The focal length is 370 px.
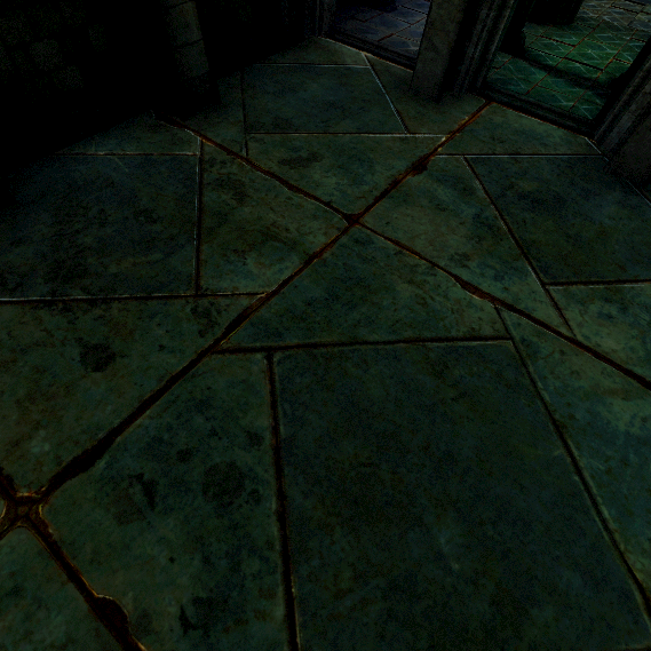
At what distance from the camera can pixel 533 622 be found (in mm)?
2358

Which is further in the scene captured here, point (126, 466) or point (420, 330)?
point (420, 330)

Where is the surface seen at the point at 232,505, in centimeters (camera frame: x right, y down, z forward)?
(-67, 129, 257)

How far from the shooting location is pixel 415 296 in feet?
12.5

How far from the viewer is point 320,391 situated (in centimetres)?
313

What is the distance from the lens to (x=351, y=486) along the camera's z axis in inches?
107

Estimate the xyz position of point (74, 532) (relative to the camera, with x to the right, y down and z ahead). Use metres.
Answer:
(-1.71, 1.41, 2.38)

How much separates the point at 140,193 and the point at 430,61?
4.83 metres

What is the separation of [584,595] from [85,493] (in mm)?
3500

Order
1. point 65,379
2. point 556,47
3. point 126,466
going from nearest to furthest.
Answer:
1. point 126,466
2. point 65,379
3. point 556,47

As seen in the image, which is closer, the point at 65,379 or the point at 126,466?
the point at 126,466

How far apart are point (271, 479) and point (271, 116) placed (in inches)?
205

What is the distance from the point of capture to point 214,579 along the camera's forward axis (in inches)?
90.9

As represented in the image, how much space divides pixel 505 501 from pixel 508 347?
1426 mm

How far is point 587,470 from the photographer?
116 inches

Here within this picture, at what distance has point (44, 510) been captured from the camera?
2427mm

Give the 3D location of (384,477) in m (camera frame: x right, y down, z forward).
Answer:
(0.45, 1.16, 2.78)

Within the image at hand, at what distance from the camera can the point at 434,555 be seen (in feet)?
8.26

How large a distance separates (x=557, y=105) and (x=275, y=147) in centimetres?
535

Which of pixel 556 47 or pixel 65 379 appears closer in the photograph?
pixel 65 379

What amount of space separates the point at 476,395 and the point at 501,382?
29 centimetres

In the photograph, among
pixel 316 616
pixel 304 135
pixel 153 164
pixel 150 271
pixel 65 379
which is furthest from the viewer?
pixel 304 135

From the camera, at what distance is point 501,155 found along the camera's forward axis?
546 centimetres
